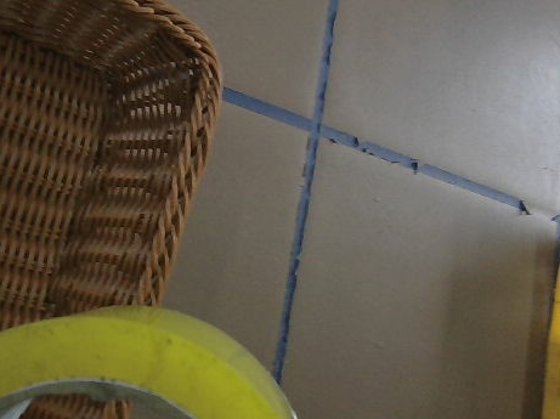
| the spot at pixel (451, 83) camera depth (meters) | 0.623 |
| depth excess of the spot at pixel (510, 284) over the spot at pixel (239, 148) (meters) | 0.278 |
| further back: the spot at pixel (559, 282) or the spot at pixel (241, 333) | spot at pixel (559, 282) |
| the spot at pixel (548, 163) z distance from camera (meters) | 0.779 |
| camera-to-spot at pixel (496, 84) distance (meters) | 0.684 |
